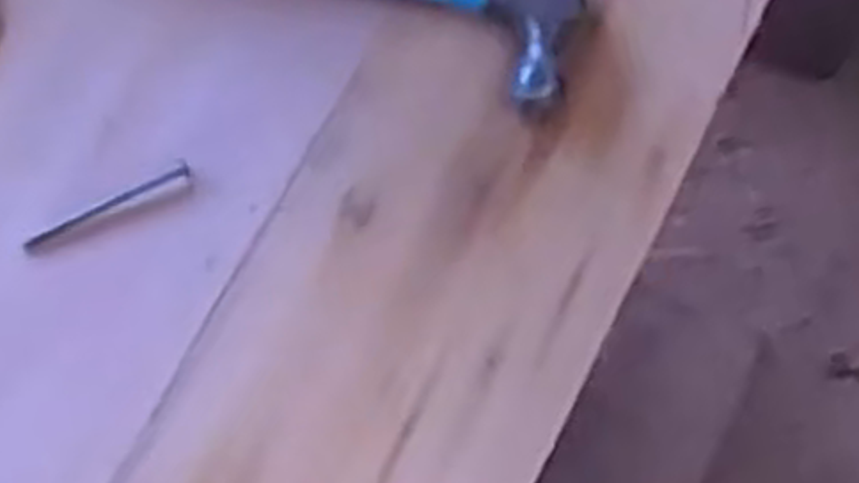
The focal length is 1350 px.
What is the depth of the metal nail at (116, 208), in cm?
53.6
